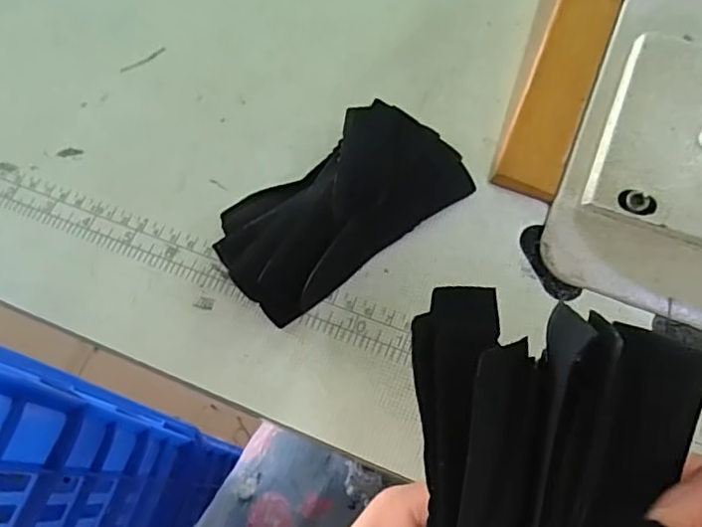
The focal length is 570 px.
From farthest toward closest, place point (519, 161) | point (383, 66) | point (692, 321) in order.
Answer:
point (383, 66) → point (519, 161) → point (692, 321)

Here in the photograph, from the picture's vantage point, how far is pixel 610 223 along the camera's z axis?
283 millimetres

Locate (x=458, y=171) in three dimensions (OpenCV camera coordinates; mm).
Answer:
(57, -48, 302)

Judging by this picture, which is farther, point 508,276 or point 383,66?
point 383,66

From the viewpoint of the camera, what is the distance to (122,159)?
319 millimetres

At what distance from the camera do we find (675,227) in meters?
0.272

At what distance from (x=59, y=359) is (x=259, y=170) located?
38.20 inches

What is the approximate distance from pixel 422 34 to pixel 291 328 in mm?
193

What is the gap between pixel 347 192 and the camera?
276 mm

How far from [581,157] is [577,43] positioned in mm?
66

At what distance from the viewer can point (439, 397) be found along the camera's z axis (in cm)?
16.9

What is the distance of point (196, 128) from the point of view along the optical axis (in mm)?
324

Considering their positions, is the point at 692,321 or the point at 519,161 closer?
the point at 692,321

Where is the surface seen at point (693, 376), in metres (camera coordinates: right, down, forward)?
(0.095, 0.031, 0.159)

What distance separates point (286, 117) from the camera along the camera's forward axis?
0.324m

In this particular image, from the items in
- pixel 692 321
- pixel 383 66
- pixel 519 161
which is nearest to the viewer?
pixel 692 321

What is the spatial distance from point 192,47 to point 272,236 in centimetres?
15.7

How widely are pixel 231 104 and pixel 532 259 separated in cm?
18.9

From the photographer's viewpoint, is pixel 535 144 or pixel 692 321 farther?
pixel 535 144

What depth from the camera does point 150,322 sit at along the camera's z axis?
0.284 m

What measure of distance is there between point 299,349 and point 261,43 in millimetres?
191

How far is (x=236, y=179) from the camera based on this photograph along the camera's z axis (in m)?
0.314

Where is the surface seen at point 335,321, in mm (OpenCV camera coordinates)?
(-8, 28, 280)
